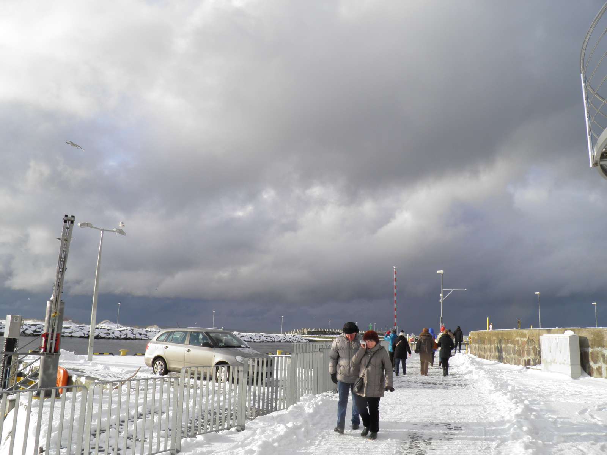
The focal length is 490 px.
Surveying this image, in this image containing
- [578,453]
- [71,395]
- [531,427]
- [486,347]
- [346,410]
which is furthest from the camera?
[486,347]

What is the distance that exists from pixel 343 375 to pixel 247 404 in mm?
2050

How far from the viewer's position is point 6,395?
460cm

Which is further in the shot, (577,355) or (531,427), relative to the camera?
(577,355)

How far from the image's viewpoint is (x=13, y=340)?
15547 mm

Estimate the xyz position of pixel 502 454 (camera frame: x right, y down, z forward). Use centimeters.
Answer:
(260, 295, 636)

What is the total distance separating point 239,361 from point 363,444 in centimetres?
653

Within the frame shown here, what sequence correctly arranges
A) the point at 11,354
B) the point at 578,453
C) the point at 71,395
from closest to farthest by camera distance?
the point at 71,395, the point at 578,453, the point at 11,354

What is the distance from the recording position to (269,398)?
9070mm

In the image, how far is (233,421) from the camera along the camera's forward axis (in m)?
7.88

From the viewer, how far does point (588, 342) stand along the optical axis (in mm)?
14328

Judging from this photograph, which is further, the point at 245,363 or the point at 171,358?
the point at 171,358

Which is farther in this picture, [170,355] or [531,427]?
[170,355]

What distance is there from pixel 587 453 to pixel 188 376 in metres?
5.51

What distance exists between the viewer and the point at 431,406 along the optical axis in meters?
10.3

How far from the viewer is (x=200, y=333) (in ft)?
46.3

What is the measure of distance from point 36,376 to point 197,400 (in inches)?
349

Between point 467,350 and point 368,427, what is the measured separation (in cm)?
3320

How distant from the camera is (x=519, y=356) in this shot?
2006 centimetres

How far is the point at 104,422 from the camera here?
8312 mm

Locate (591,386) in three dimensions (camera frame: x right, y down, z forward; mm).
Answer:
(7701, 4243, 13031)

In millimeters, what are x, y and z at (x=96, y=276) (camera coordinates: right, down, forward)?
(-9741, 2290, 22906)

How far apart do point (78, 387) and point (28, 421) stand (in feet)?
1.94
